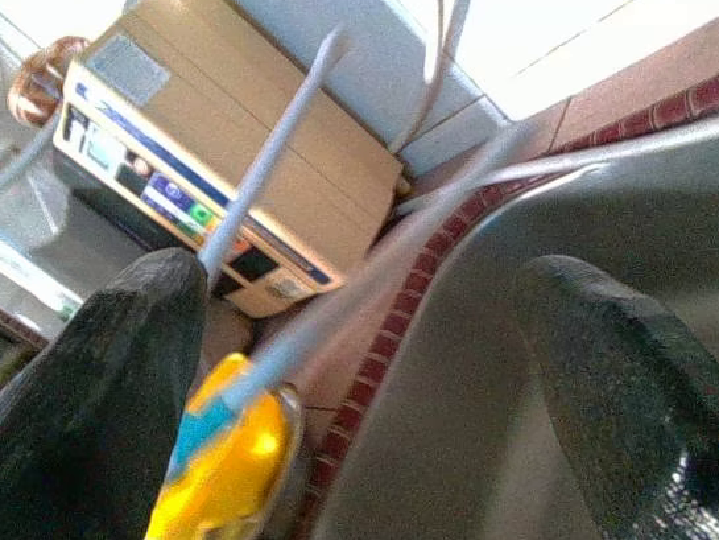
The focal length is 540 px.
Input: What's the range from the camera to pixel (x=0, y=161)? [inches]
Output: approx. 21.2 in
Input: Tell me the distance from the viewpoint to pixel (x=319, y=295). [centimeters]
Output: approx. 49.1 cm
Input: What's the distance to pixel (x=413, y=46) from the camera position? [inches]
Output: approx. 16.4 in
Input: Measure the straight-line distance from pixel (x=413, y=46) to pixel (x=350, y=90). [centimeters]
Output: approx. 8.6 cm
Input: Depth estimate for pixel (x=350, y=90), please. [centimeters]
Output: approx. 48.4 cm
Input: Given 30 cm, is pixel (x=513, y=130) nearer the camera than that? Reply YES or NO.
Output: NO
